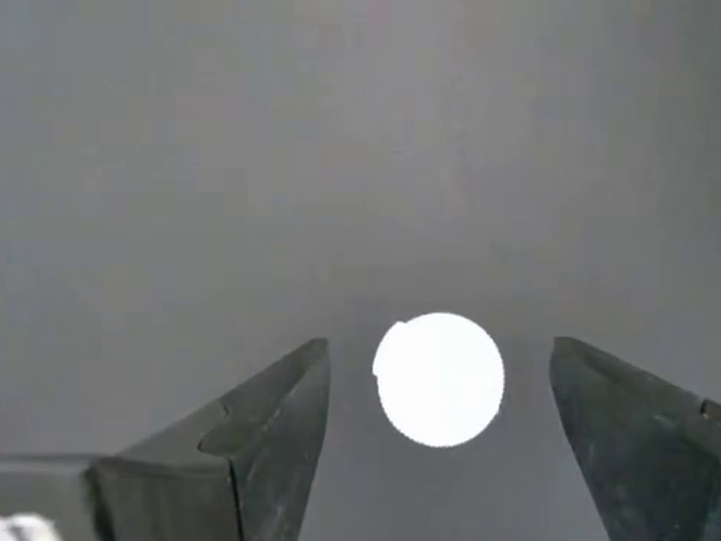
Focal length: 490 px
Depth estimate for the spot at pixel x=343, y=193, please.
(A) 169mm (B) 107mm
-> A
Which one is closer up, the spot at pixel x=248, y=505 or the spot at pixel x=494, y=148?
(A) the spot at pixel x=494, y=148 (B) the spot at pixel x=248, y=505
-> B
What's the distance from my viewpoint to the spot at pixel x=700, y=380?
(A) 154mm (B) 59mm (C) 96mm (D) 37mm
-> A
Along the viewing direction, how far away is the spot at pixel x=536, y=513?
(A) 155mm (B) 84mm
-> A
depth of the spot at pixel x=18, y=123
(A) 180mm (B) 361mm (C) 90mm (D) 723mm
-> A
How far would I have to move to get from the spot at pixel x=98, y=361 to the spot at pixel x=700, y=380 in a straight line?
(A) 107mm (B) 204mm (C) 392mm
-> B
